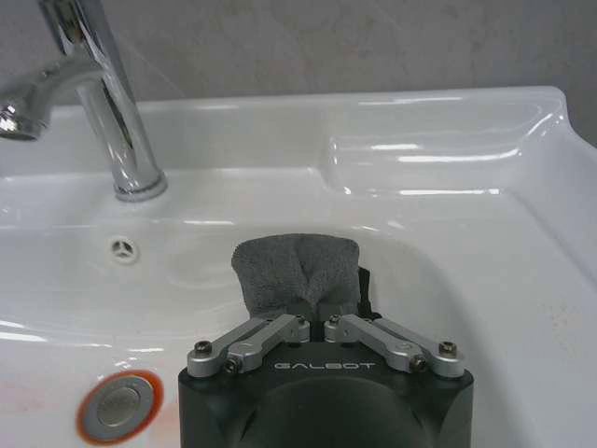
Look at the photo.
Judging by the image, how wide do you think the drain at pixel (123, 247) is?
2.6 centimetres
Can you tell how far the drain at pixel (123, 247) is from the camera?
31.7 centimetres
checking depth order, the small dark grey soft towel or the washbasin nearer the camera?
The small dark grey soft towel
